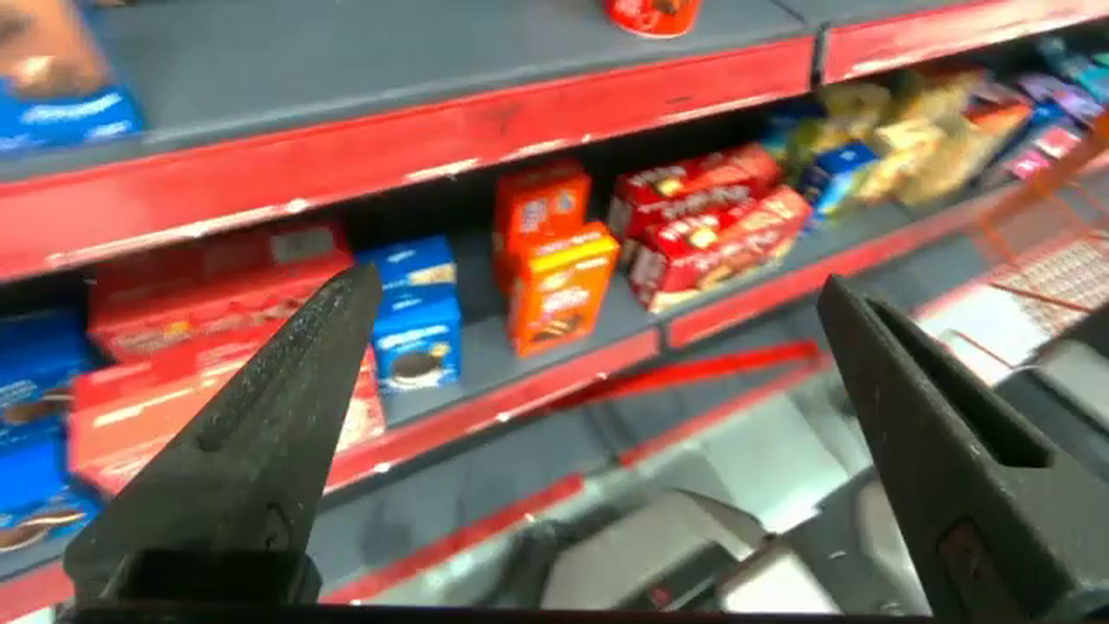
- Okay, and how long is the red carton located at column 706, row 248? Roughly is fine.
- Roughly 10 in at its longest.
- For my depth test, please say which of the grey shelf board located at column 239, row 68 and the red carton located at column 706, row 248 is the farther object.
- Probably the red carton.
